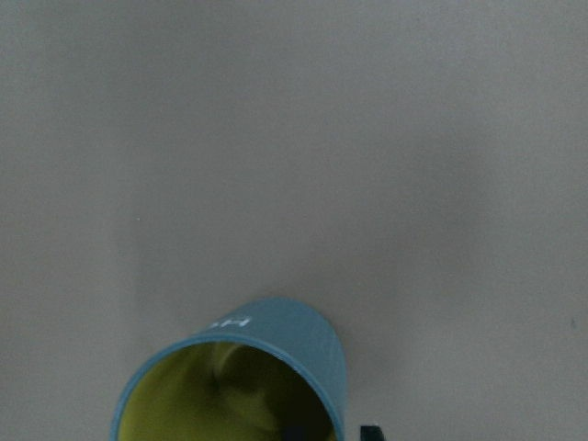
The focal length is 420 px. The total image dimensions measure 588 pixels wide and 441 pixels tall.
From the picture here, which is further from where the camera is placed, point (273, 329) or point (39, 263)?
point (39, 263)

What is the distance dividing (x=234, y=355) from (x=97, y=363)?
0.299 feet

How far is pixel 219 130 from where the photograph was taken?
24.7 centimetres

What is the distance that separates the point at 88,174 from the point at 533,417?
284 millimetres

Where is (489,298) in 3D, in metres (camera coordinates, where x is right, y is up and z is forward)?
(0.102, -0.042, 0.223)

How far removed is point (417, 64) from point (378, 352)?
15.8 centimetres

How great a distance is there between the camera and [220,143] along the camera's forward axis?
247mm

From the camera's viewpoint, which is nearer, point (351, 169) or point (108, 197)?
point (351, 169)

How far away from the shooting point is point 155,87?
253mm

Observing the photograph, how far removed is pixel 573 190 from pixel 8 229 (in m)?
0.33

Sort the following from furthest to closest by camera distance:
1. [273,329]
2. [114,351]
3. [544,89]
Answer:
1. [114,351]
2. [544,89]
3. [273,329]

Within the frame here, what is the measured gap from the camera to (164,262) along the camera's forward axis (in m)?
0.25

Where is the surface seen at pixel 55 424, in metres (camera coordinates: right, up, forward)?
(-0.147, -0.126, 0.260)

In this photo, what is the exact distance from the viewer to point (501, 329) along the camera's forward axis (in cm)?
22.2

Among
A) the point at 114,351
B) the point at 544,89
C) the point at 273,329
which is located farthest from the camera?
the point at 114,351

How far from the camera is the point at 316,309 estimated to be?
0.24 meters

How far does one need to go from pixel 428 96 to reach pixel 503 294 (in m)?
0.11

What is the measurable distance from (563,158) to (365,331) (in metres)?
0.14

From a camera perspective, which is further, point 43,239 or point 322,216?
point 43,239

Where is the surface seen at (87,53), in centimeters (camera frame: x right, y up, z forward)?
(-12.7, 10.2, 26.0)

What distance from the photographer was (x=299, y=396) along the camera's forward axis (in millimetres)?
224

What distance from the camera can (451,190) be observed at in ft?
0.74

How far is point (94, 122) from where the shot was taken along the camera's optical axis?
25.9 cm
